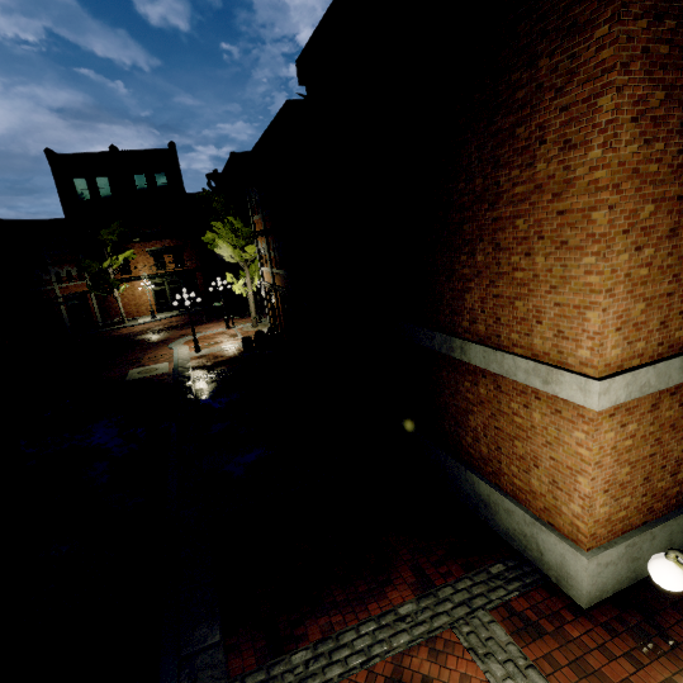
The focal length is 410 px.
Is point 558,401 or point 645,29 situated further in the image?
point 558,401

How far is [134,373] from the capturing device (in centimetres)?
2091

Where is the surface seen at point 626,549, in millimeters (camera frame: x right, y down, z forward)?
(4125, 3033, 5972)

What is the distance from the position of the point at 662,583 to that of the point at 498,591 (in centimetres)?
399

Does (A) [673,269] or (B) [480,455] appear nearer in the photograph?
(A) [673,269]

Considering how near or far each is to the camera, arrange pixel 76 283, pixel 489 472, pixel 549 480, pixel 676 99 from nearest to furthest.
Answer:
1. pixel 676 99
2. pixel 549 480
3. pixel 489 472
4. pixel 76 283

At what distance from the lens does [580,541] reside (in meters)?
5.86

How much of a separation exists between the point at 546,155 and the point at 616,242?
4.57 ft

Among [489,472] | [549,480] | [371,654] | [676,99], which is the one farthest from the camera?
[489,472]

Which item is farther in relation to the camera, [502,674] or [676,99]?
[502,674]

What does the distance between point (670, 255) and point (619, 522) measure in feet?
12.4

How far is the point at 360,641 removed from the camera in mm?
5696

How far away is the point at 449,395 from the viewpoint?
8.29 meters

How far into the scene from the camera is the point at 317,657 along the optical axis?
554 centimetres

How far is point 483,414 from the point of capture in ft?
24.2

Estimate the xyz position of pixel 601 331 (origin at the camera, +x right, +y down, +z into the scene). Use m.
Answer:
(3.10, -0.11, 4.98)

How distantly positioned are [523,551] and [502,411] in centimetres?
243

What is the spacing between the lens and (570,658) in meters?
5.27

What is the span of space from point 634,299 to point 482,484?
13.8 ft

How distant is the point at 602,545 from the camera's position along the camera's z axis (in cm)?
590

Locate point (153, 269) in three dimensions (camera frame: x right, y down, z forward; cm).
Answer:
(-1800, -683, 3819)

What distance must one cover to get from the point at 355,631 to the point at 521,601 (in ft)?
8.33

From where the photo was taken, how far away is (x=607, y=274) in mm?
4826
